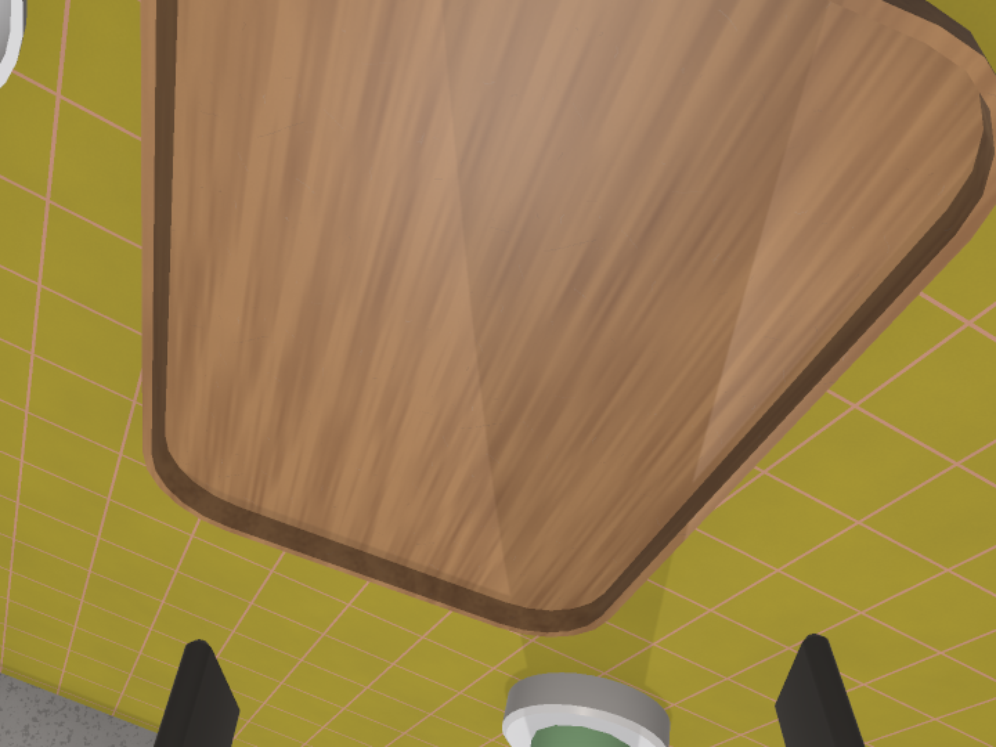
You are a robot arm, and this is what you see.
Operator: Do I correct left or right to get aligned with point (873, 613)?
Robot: Right
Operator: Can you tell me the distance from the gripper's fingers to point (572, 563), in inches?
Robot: About 9.2 inches
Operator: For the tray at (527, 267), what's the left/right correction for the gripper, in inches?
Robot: Right: 0.3 inches
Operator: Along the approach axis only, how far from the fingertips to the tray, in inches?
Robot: About 5.7 inches
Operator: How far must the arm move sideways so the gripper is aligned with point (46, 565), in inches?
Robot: Left: 10.1 inches
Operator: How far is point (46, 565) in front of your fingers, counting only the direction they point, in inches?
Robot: About 8.4 inches
